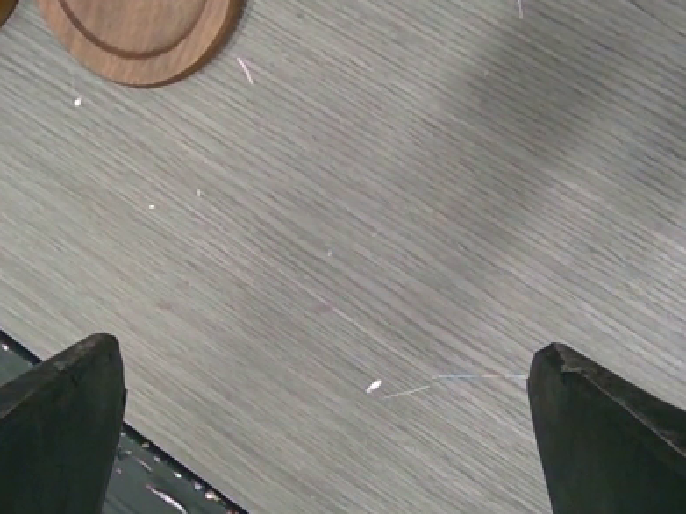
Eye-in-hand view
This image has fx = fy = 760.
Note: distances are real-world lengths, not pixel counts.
Q: Calculate the distance from the spot at (281, 385) to the spot at (42, 11).
A: about 6.6 inches
Q: What depth does the camera see the spot at (537, 144) at?
A: about 9.2 inches
Q: Tell me if the spot at (569, 209) is farther away than the spot at (281, 385). Return a boolean.
A: false
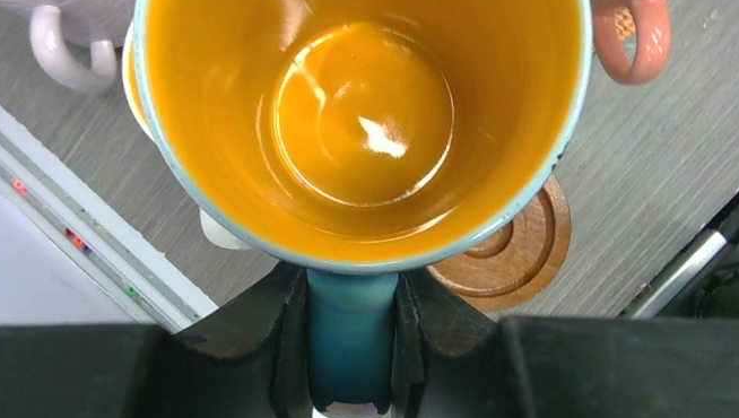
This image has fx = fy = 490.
Q: Calculate the distance from the wood-like ringed coaster @ (514, 249) to the blue mug @ (356, 86).
A: about 8.2 inches
Q: What depth does the camera see the spot at (275, 62) at?
A: about 5.1 inches
Q: Tell me if the teal handle @ (350, 340) is farther away than the blue mug @ (356, 86). Return a boolean.
A: false
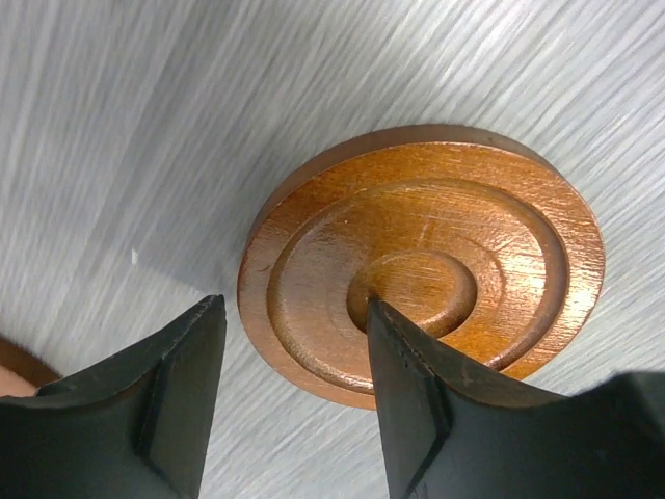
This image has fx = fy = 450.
Q: Calculate the distance from the spot at (602, 87) to the ringed coaster @ (444, 239).
A: about 2.1 inches
Q: What depth does the camera see the ringed coaster @ (444, 239) at?
A: about 5.1 inches
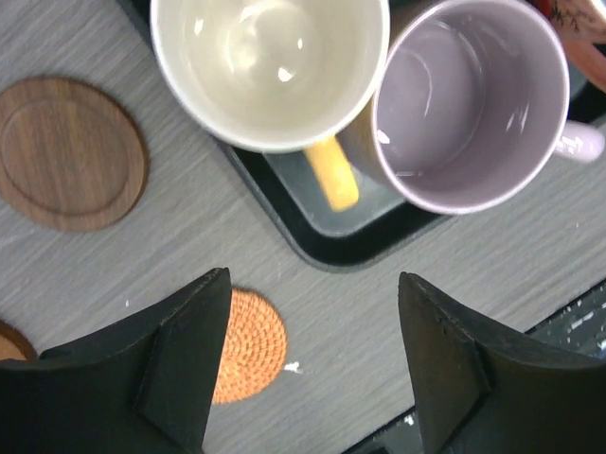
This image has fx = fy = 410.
Q: Calculate the distance from the spot at (450, 320) to the spot at (481, 43).
A: about 7.7 inches
Q: What depth does the camera see the spot at (17, 185) at?
A: about 9.5 inches
